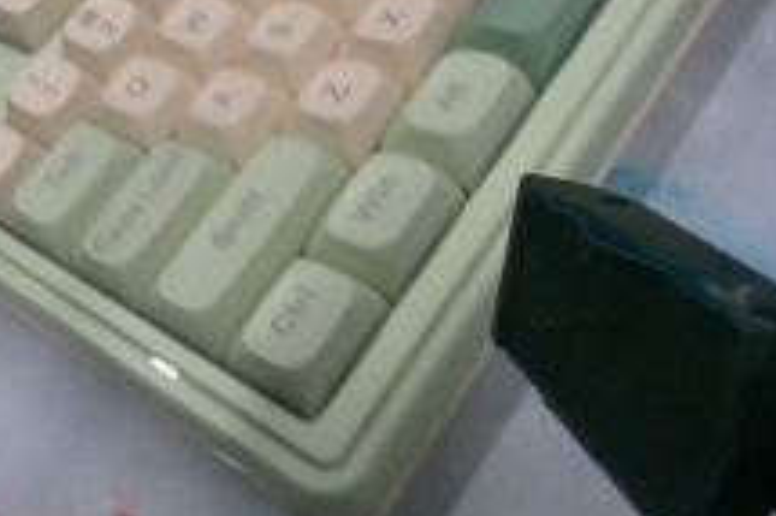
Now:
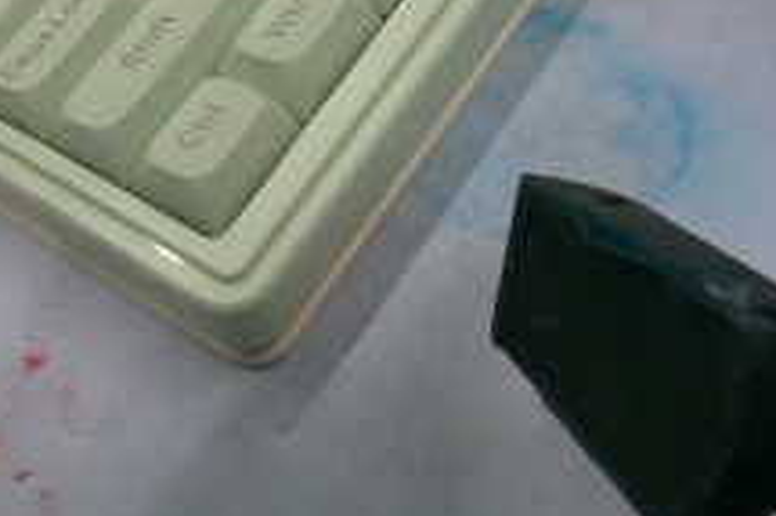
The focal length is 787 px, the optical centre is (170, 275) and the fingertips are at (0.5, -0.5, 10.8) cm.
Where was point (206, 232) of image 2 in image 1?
[301, 413]
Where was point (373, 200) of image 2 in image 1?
[464, 371]
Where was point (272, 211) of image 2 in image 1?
[366, 396]
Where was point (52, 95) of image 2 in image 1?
[145, 269]
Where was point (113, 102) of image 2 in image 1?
[207, 282]
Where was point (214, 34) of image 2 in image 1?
[302, 212]
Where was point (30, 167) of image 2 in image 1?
[124, 338]
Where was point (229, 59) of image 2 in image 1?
[316, 238]
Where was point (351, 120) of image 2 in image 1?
[442, 303]
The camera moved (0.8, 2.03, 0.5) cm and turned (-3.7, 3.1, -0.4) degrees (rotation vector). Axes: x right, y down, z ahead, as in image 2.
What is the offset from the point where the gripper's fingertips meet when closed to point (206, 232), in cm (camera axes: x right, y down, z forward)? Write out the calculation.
Same point in image 1: (301, 413)
Lens distortion: small
Without the rotation = (301, 413) rotated by (3.7, -3.1, 0.4) degrees = (256, 361)
Shift in y = 361 - 232 = 129 px
Pixels from centre = 361 - 275 = 86 px
Depth = (focal length * move down - pixels from centre * move ahead) / shift = (787 * 2.03 - 86 * 0.5) / 129 = (1597.61 - 43) / 129 = 1554.61 / 129 = 12.1 cm
Right of the camera = (x - centre x) * depth / focal length = (206 - 170) * 12.1 / 787 = 0.6 cm
Down from the camera = (y - centre y) * depth / focal length = (232 - 275) * 12.1 / 787 = -0.7 cm
From the fingertips = (right, down, depth) - fingertips = (0.6, -0.7, 12.1) - (0.5, -0.5, 10.8) = (0.1, -0.2, 1.3) cm
Is that point where the fingertips would close? maybe
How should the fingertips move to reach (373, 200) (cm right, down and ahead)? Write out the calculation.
Same point in image 1: (464, 371)
Lens distortion: small
Without the rotation = (464, 371) rotated by (3.7, -3.1, 0.4) degrees = (414, 320)
Shift in y = 320 - 200 = 120 px
Pixels from centre = 320 - 275 = 45 px
Depth = (focal length * move down - pixels from centre * move ahead) / shift = (787 * 2.03 - 45 * 0.5) / 120 = (1597.61 - 22.5) / 120 = 1575.11 / 120 = 13.1 cm
Right of the camera = (x - centre x) * depth / focal length = (373 - 170) * 13.1 / 787 = 3.4 cm
Down from the camera = (y - centre y) * depth / focal length = (200 - 275) * 13.1 / 787 = -1.2 cm
From the fingertips = (right, down, depth) - fingertips = (3.4, -1.2, 13.1) - (0.5, -0.5, 10.8) = (2.9, -0.7, 2.3) cm
Is that point where the fingertips would close? no
